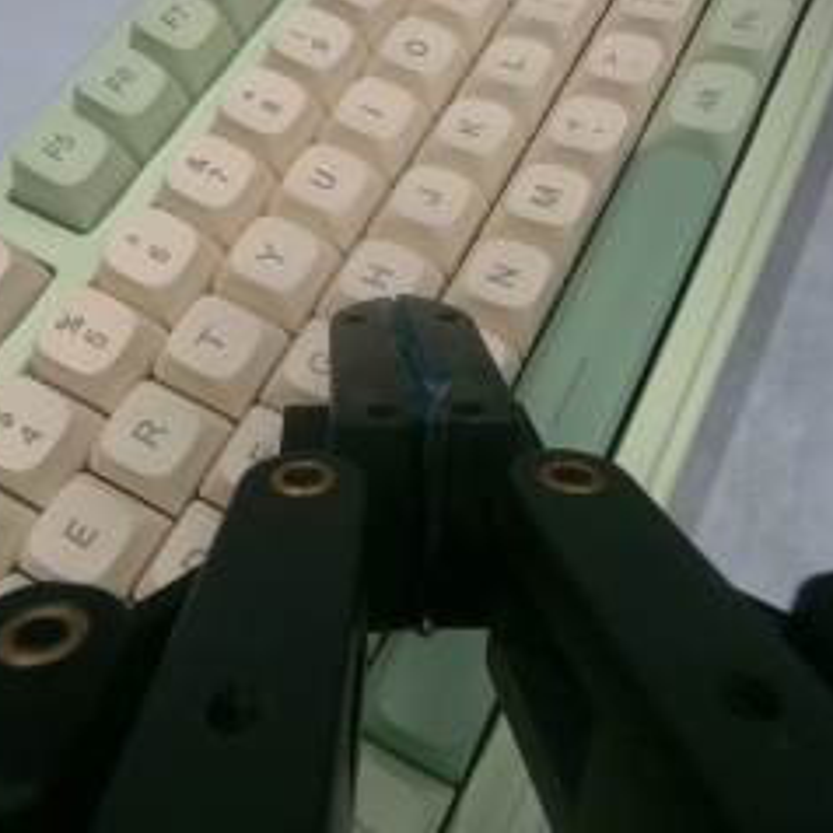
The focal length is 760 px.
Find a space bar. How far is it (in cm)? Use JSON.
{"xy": [628, 278], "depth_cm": 12.9}
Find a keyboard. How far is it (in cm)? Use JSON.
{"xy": [519, 155], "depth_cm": 14.6}
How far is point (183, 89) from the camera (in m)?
0.15
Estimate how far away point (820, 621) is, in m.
0.06
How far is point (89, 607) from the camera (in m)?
0.07
